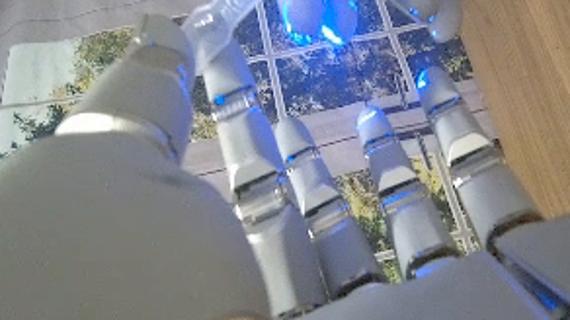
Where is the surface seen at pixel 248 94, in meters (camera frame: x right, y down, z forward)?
(-0.011, -0.019, 0.149)

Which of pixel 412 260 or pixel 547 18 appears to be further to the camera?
pixel 547 18

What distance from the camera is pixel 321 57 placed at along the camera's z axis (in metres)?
0.687

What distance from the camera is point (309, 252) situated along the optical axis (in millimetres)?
126

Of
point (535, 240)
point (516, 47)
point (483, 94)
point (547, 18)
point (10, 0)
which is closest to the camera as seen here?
point (535, 240)

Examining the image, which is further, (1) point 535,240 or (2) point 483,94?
(2) point 483,94

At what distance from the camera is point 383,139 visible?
0.161 metres

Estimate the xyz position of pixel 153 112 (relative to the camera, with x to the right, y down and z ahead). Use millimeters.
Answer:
(-24, -8, 89)

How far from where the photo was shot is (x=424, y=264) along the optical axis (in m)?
0.110

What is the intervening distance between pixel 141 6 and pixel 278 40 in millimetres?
241

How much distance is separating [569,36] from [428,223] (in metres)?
0.389

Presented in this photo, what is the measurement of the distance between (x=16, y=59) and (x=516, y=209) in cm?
81.3

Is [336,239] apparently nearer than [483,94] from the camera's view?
Yes

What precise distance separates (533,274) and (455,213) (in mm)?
505

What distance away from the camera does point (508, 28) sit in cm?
51.3

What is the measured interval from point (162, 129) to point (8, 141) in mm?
685

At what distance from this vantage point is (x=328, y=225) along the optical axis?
13.7 centimetres

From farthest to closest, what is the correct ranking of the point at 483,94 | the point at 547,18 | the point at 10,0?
the point at 10,0
the point at 483,94
the point at 547,18

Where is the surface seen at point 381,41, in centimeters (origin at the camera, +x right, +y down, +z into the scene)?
(15.7, -17.1, 68.6)

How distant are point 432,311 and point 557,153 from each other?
1.544ft

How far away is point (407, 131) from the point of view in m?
0.603

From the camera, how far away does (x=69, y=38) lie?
76.5 centimetres

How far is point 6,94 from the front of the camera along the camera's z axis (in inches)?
28.21
